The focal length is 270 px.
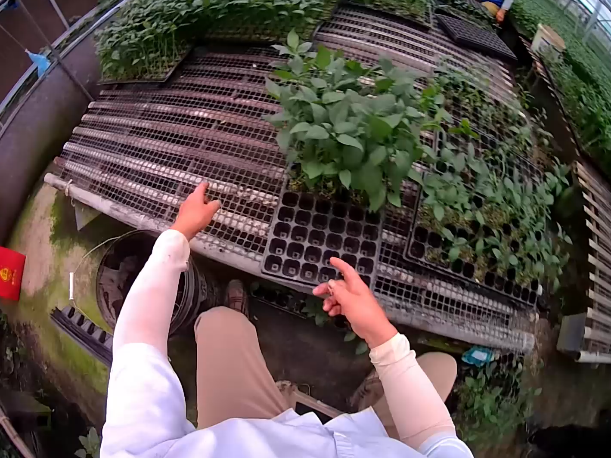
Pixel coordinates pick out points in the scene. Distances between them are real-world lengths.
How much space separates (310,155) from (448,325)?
56.1 cm

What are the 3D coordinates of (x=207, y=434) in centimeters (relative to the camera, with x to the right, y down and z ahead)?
(-8.4, 18.8, 17.5)

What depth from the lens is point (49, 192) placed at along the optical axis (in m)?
1.08

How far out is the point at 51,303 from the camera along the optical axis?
2.804ft

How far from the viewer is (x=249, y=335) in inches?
18.38

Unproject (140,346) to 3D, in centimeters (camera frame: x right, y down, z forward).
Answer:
(-19.2, 14.1, 24.7)

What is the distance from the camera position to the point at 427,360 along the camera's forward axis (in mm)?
516

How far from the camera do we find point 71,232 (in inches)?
39.91

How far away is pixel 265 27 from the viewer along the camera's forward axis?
91.8cm

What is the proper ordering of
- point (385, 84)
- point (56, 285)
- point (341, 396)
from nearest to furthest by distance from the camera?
1. point (385, 84)
2. point (341, 396)
3. point (56, 285)

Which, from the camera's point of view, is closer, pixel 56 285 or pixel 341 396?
pixel 341 396

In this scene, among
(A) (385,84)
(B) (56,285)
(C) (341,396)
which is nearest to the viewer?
(A) (385,84)

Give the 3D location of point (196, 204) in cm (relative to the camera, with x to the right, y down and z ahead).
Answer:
(-20.9, -4.8, 47.9)

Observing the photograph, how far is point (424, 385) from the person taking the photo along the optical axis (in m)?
0.34

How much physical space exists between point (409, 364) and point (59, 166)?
1482 mm

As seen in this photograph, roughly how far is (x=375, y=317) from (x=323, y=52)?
556 mm

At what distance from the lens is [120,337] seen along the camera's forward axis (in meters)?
0.26

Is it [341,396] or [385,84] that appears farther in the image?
[341,396]

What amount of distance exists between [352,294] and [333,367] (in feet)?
1.92

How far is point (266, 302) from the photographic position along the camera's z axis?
89.0cm

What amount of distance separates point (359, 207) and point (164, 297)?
1.680 feet

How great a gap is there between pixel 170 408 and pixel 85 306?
3.845ft
